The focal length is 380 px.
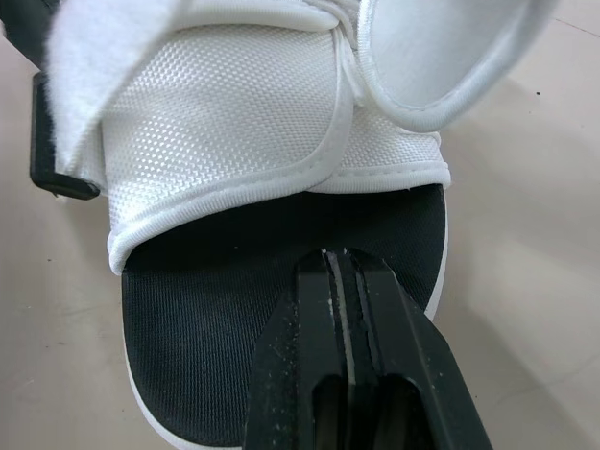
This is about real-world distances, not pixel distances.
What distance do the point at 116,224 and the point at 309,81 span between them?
57 mm

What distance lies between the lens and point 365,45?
0.079 metres

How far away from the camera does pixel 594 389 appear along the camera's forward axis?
0.100m

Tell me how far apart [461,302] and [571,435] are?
0.041 metres

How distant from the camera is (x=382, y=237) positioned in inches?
4.07

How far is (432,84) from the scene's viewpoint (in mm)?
74

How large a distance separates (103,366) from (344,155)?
9.3 cm

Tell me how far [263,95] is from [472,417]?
0.070 metres

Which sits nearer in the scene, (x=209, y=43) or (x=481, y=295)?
(x=209, y=43)

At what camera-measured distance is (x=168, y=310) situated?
9.3cm

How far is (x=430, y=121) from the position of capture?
0.079 m

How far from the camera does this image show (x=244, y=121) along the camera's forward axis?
8.0 cm

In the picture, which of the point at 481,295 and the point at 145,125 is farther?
the point at 481,295

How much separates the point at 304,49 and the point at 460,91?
0.123 ft

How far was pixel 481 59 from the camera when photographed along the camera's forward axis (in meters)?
0.064

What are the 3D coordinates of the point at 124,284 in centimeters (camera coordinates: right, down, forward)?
(-4.5, 1.5, 9.6)

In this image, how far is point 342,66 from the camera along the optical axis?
8.8cm

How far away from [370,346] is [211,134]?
5.2 centimetres

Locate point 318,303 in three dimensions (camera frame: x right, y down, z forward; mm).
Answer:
(3, 14, 66)

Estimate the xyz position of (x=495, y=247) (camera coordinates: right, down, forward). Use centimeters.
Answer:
(6.6, 0.7, 12.6)
